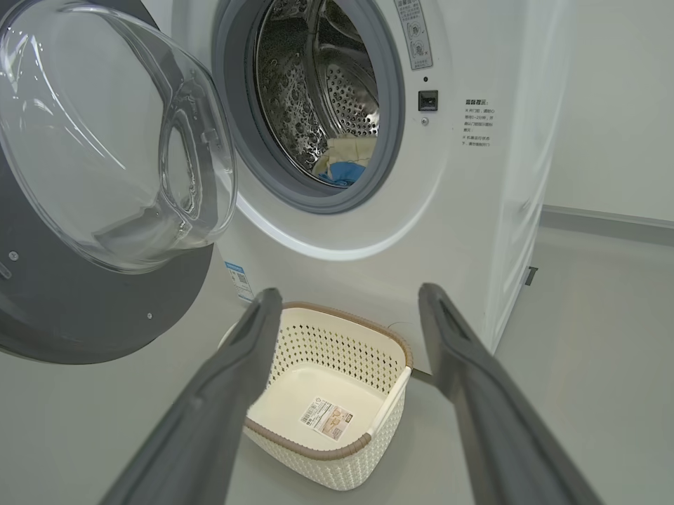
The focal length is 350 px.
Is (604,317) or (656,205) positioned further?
(656,205)

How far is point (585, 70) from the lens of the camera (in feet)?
2.446

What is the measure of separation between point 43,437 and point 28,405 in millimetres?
116

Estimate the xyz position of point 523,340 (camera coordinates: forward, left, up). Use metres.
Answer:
(0.652, -0.358, -0.170)

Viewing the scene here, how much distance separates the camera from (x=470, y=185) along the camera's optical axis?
0.371m

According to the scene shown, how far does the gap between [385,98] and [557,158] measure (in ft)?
2.285

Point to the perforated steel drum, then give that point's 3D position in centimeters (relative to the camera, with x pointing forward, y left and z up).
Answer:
(296, 85), at (72.5, 8.5, 35.1)

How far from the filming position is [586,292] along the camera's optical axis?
0.737 m

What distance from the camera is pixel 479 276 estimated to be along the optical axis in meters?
0.423

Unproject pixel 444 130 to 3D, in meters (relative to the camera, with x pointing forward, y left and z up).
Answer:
(0.366, -0.115, 0.131)

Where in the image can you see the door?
(43, 316)

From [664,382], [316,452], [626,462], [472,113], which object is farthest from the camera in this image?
[664,382]

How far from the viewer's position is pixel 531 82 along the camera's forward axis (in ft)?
1.085

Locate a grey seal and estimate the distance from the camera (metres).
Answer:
(388,140), 0.415 metres

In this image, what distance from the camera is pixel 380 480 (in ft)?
1.561

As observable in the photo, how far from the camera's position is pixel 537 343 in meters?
0.641

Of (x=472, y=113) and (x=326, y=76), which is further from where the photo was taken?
(x=326, y=76)

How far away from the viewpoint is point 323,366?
646 millimetres

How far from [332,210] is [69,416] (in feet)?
2.064

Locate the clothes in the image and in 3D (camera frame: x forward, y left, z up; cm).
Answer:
(341, 164), at (60.4, -0.8, 15.4)

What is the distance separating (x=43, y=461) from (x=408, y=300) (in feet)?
2.166
